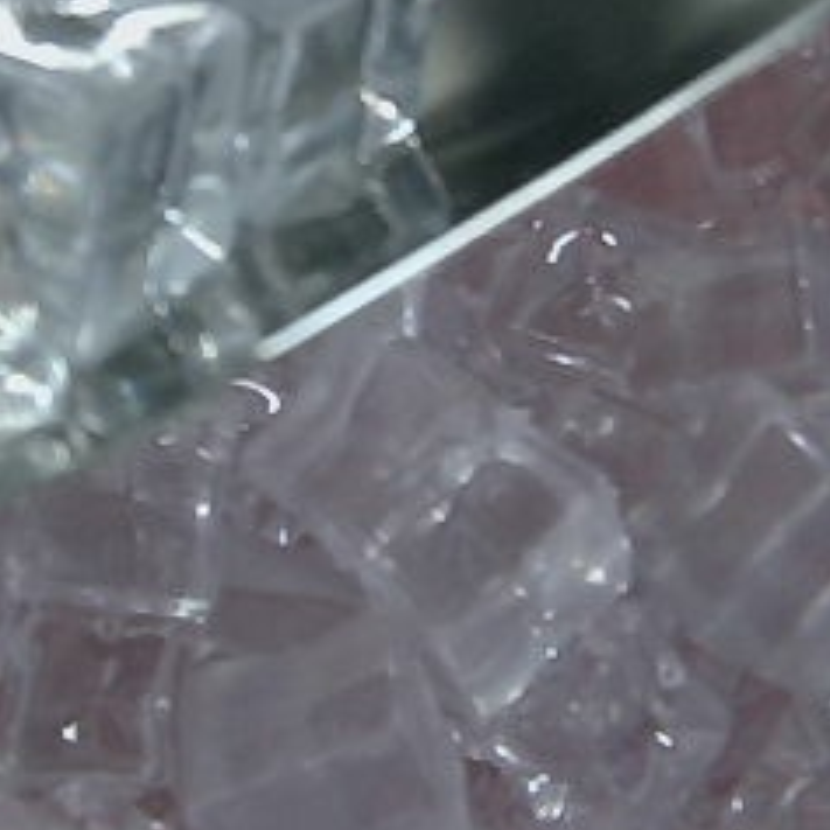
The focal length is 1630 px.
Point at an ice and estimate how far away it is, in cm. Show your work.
Location: (320, 765)
Opposite edges: (180, 794), (441, 727)
Size in pixels = sqrt((441 - 180)**2 + (794 - 727)**2) = 269 px
Actual size ~ 2.7 cm
Depth = focal length * actual size / size in pixels = 1630 * 2.7 / 269 = 16.4 cm
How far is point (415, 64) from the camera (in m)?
0.119
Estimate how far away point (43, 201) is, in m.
0.101
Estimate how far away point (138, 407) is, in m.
0.109
